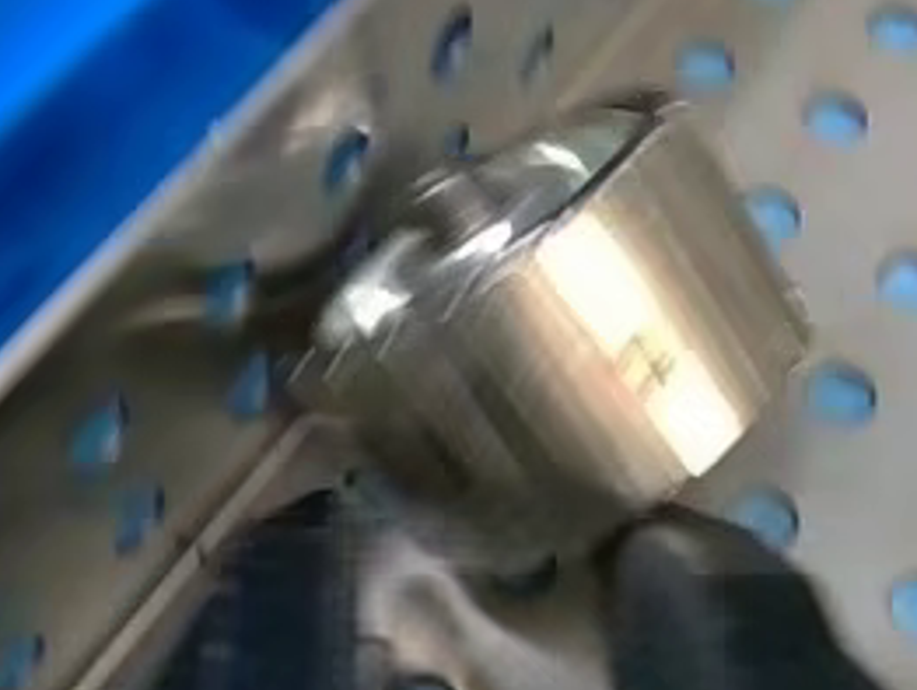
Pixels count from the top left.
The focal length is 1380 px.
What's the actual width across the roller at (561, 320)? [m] ~0.032 metres
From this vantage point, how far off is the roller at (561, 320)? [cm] ~9.4 centimetres
